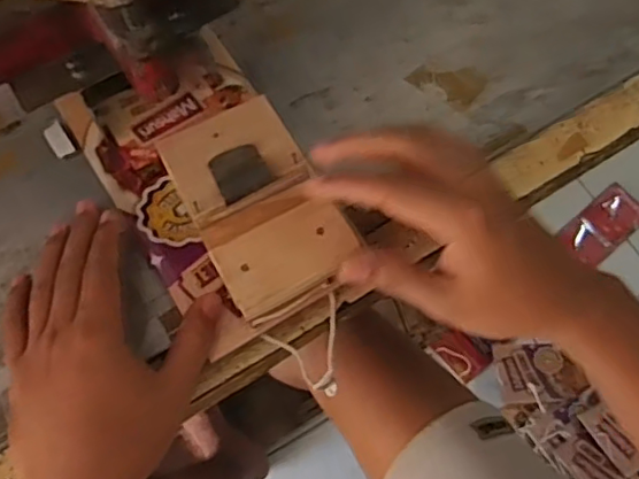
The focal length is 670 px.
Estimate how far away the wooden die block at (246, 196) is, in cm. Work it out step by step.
Edge pixels: (210, 117), (308, 303)
Real size ≈ 13.0 cm
Apparent size = √((308 − 210)² + (303 − 117)²) = 210 px
Depth = focal length × real size / apparent size = 670 × 13.0 / 210 = 41.5 cm
